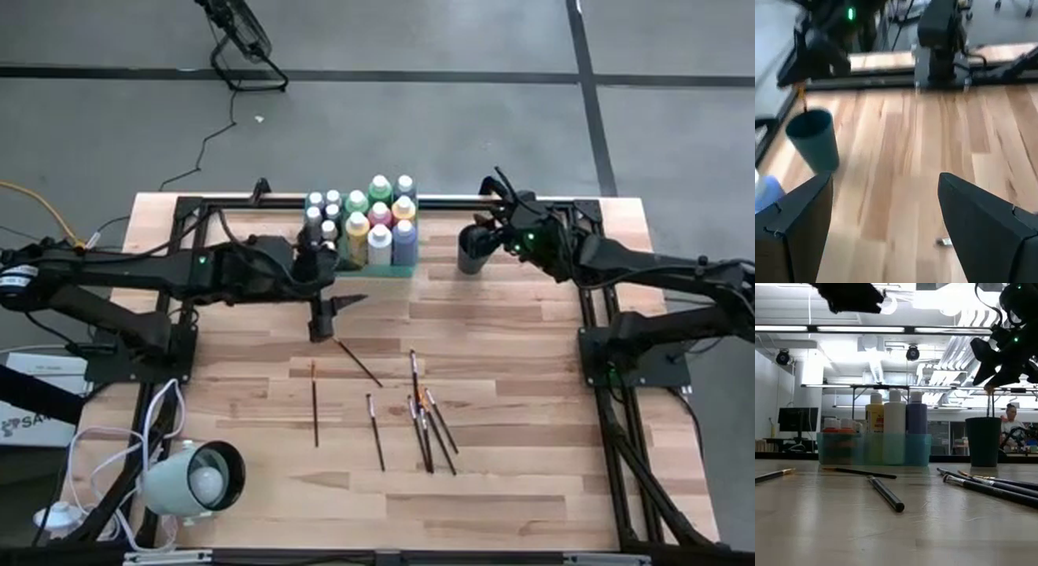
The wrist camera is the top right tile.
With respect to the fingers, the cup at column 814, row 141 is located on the left.
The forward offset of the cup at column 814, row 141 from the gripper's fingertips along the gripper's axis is 11.0in.
